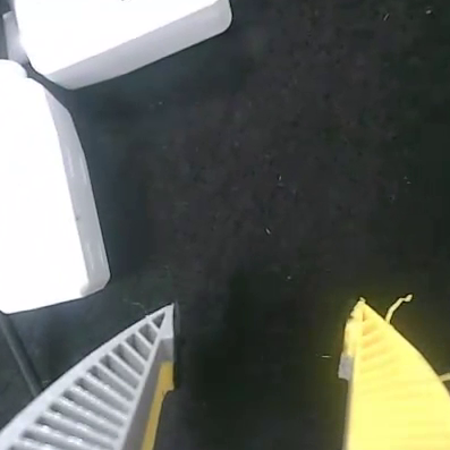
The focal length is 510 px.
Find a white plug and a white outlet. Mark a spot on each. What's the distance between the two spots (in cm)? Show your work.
White plug: pixel (24, 205), depth ≈ 11.1 cm
White outlet: pixel (116, 18), depth ≈ 11.8 cm
Gap across the image ≈ 4.7 cm
Depth gap = 11.8 - 11.1 = 0.7 cm
Straight-line distance = sqrt(gap across the image^2 + depth gap^2) = sqrt(4.7^2 + 0.7^2) = 4.8 cm
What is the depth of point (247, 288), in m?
0.140
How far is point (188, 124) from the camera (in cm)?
14.0
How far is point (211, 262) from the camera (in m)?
0.140
